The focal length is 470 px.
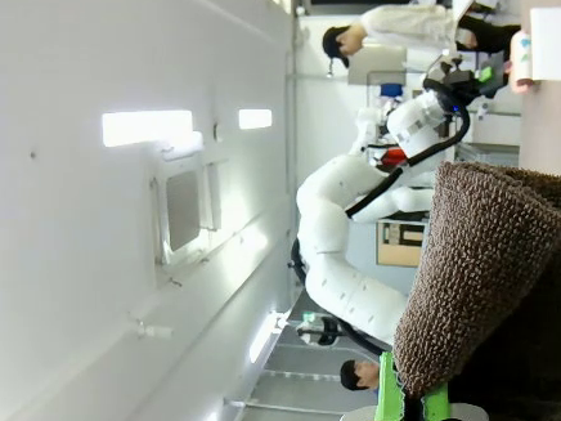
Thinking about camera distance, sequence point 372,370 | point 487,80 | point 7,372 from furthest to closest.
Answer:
point 372,370 > point 7,372 > point 487,80

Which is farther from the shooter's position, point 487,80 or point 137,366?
point 137,366

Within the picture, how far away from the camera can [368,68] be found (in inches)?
241.36

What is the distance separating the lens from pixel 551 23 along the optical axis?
0.537m

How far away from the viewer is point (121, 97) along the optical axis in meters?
2.613

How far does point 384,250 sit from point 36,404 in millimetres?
2506

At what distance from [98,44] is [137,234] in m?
1.145

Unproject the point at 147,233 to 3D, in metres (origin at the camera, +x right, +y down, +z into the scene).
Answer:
(-0.841, 0.138, 2.883)

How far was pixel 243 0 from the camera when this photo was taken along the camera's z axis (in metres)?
4.390

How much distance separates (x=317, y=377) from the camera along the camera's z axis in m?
4.589

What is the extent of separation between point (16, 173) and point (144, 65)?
127.3cm

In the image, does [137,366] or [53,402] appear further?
[137,366]

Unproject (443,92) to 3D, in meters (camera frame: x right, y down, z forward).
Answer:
(0.375, -0.282, 1.032)

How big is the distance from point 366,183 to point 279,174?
433.0 centimetres

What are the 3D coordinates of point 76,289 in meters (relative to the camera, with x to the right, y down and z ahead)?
(-1.044, 0.382, 2.220)

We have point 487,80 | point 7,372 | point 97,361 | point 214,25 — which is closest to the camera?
point 487,80

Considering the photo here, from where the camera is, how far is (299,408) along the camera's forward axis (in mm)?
4063

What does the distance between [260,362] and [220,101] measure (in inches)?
102.64

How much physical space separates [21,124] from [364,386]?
8.070 feet

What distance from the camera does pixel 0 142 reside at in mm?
1763

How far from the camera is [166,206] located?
3091mm

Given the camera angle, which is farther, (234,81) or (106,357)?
(234,81)

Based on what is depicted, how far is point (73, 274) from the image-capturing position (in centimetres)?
221.4
